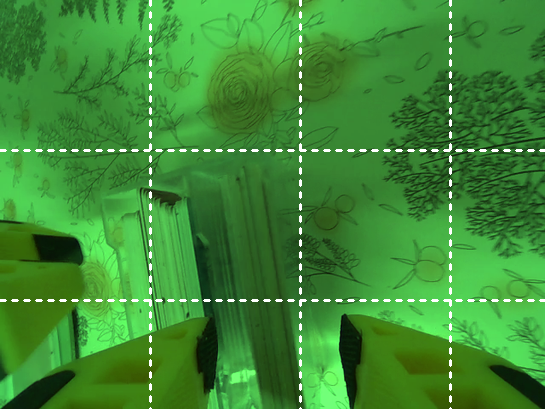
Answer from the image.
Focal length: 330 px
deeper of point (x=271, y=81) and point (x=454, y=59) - point (x=271, y=81)
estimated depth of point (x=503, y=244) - 123 millimeters
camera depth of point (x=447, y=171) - 130 millimeters
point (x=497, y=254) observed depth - 124 millimeters
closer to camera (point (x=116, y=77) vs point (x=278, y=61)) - point (x=278, y=61)
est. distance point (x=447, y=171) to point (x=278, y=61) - 91 millimeters
